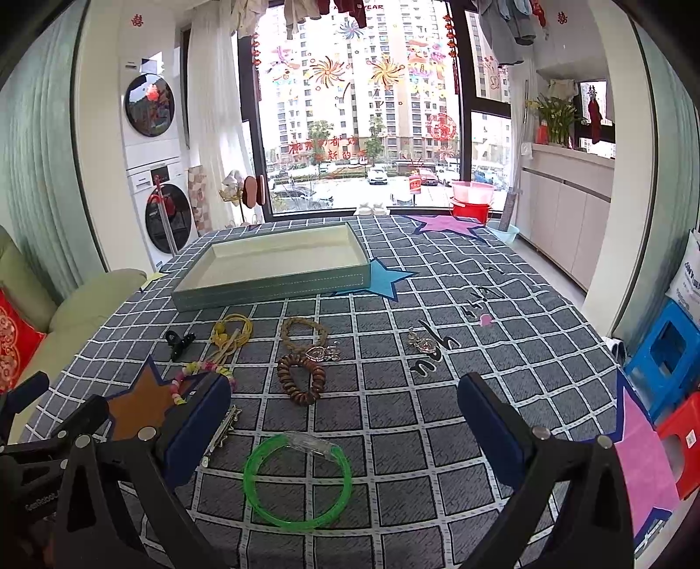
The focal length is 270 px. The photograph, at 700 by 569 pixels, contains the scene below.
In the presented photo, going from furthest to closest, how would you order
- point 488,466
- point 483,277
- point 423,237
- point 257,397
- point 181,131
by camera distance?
point 181,131, point 423,237, point 483,277, point 257,397, point 488,466

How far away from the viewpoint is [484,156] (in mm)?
1815

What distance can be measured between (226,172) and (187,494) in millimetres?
2253

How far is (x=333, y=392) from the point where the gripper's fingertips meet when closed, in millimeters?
103

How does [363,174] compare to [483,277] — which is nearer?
[483,277]

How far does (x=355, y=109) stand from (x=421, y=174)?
2.531ft

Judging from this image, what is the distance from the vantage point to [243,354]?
26.9 cm

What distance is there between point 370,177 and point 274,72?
127.0 centimetres

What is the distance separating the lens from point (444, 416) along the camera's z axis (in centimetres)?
19.0

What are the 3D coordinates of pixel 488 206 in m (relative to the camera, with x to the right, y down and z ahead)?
(1.122, -0.706, 1.761)

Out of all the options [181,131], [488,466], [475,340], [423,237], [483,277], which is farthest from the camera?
[181,131]

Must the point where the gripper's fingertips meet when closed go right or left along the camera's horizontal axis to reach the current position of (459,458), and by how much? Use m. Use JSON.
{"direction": "right", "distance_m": 0.083}

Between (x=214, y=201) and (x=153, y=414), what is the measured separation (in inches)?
83.60

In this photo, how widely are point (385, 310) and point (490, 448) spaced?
0.827 feet

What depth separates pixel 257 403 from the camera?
21.5 cm

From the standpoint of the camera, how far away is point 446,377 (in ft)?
0.731

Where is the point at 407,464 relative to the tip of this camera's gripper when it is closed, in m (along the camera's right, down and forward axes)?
(0.045, 0.080, 0.031)

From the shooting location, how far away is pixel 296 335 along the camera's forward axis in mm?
291

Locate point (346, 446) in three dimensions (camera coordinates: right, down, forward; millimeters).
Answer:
(3, 109, 177)

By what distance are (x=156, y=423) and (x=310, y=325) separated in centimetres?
19.8

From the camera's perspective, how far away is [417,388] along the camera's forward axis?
217 millimetres

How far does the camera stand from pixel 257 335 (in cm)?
29.5

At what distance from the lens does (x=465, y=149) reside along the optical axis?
1803 mm

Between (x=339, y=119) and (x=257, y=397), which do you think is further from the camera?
(x=339, y=119)

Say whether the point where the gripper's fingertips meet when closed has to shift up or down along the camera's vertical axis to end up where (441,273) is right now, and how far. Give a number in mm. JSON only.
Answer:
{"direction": "up", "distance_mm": 75}

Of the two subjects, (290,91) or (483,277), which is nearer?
(483,277)

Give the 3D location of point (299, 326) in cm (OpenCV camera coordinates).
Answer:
(-5.0, 3.2, 30.4)
